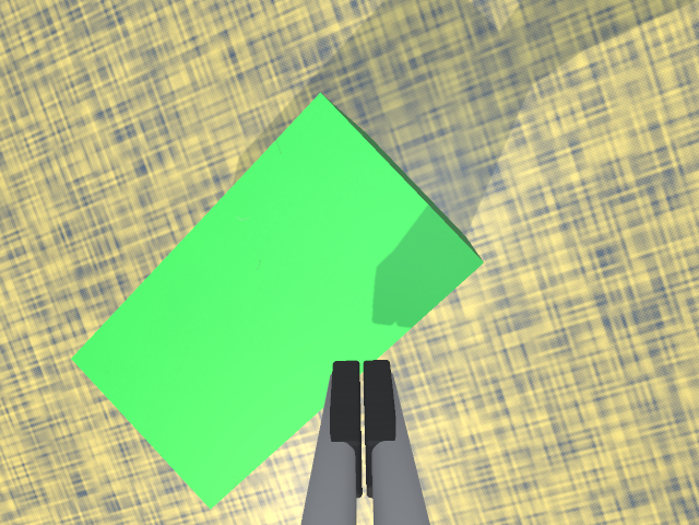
(1) Could you figure out which of the point at (404, 447) and the block near (275, 300) is farther away?
Options: the block near (275, 300) | the point at (404, 447)
Solution: the block near (275, 300)
(2) How far back from the lens is the point at (523, 282)?
Options: 8.2 inches | 15.4 inches
Solution: 8.2 inches
(3) From the point at (198, 220), how far is the block near (275, 300)?
Options: 2.1 inches | 4.2 inches
Solution: 4.2 inches
(4) Given 20 inches, is the point at (28, 481) nearer the camera than that?
Options: No | Yes
Solution: Yes
(5) Please give distance of the point at (169, 71) from the point at (561, 85).
Options: 2.9 inches | 6.0 inches
Solution: 6.0 inches
(6) Are the camera and the point at (561, 85) separated by more than 6.1 inches?
Options: No | Yes
Solution: Yes
(7) How far is the point at (404, 447) located from the point at (487, 194)?
Options: 3.4 inches | 5.5 inches | 9.0 inches
Solution: 5.5 inches
